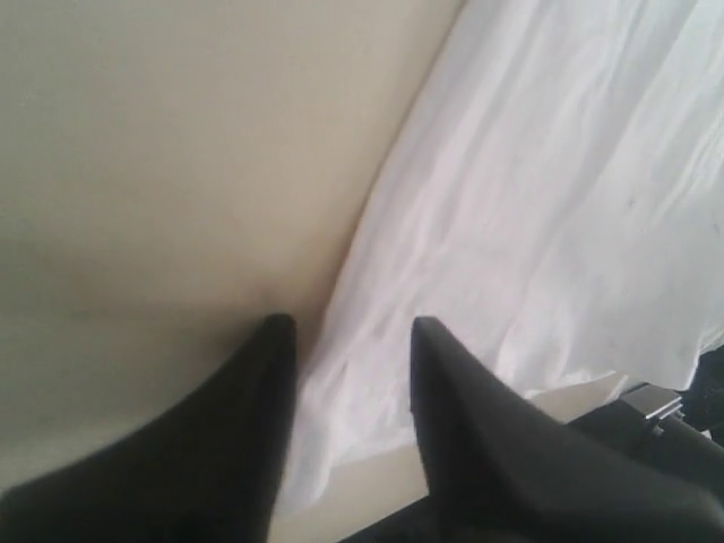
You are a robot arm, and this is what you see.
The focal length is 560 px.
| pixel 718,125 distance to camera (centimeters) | 26.3 |
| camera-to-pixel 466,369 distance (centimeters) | 9.9 |
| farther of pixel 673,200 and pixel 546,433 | pixel 673,200 |
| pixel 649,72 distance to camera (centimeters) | 18.9 |
